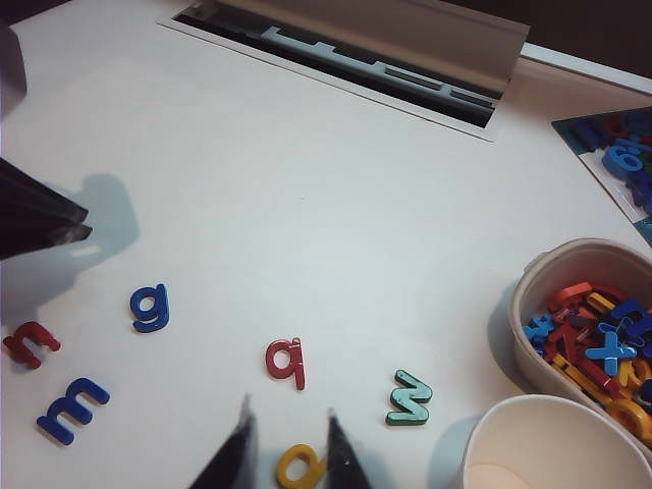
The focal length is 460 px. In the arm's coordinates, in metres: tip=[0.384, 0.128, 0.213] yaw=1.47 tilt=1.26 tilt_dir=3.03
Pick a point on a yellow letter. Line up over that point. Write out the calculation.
Yellow letter: at (302, 466)
Where the gripper would land: below the picture
Offset right in the picture: about -0.001 m
Offset up in the picture: about 0.040 m
Picture right, in the arm's axes = (cos(yaw), sin(yaw)) = (cos(1.47), sin(1.47)) = (0.101, 0.995)
Picture up, in the arm's axes = (-sin(yaw), cos(yaw)) = (-0.995, 0.101)
Move = offset right * picture right + offset up * picture up = -0.001 * (0.101, 0.995) + 0.040 * (-0.995, 0.101) = (-0.040, 0.003) m
Target = tip + move = (0.384, 0.128) + (-0.040, 0.003) = (0.344, 0.131) m
Length of the move = sqrt((-0.040)^2 + 0.003^2) = 0.040 m
Lined up to begin with (within 0.02 m)? 0.040 >= 0.02, so no
